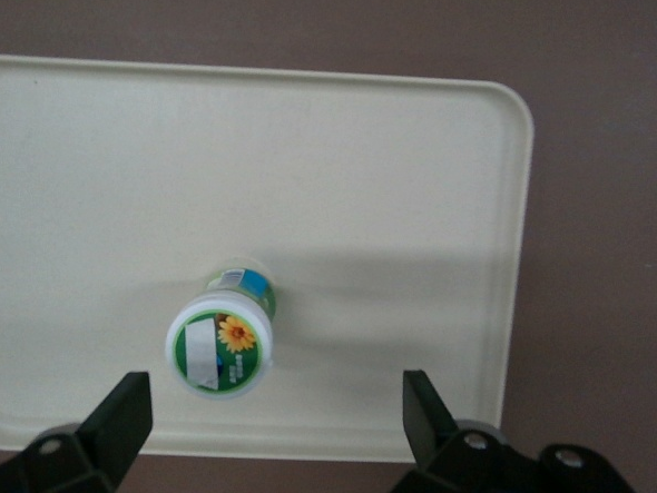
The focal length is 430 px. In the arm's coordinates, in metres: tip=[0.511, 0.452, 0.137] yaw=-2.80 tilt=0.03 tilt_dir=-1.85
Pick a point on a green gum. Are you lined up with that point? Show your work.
Green gum: at (221, 343)
Going straight down, the gripper lands at: (289, 281)
Error right in the image: about -0.031 m
Error up in the image: about -0.008 m
Image right, in the arm's axes = (cos(yaw), sin(yaw)) = (cos(-2.80), sin(-2.80)) = (-0.942, -0.335)
Image up, in the arm's axes = (-sin(yaw), cos(yaw)) = (0.335, -0.942)
Move = error right * image right + error up * image up = -0.031 * (-0.942, -0.335) + (-0.008) * (0.335, -0.942) = (0.027, 0.018) m
New position = tip + move = (0.511, 0.452) + (0.027, 0.018) = (0.538, 0.470) m
Distance to move = sqrt(0.027^2 + 0.018^2) = 0.032 m
Lined up (within 0.02 m)? 0.032 >= 0.02, so no
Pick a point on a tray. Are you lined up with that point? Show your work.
Tray: at (390, 181)
Going straight down, the gripper lands at: (289, 281)
Error right in the image: about 0.070 m
Error up in the image: about 0.068 m
Image right, in the arm's axes = (cos(yaw), sin(yaw)) = (cos(-2.80), sin(-2.80)) = (-0.942, -0.335)
Image up, in the arm's axes = (-sin(yaw), cos(yaw)) = (0.335, -0.942)
Move = error right * image right + error up * image up = 0.070 * (-0.942, -0.335) + 0.068 * (0.335, -0.942) = (-0.043, -0.088) m
New position = tip + move = (0.511, 0.452) + (-0.043, -0.088) = (0.468, 0.364) m
Distance to move = sqrt((-0.043)^2 + (-0.088)^2) = 0.098 m
Lined up (within 0.02 m)? 0.098 >= 0.02, so no
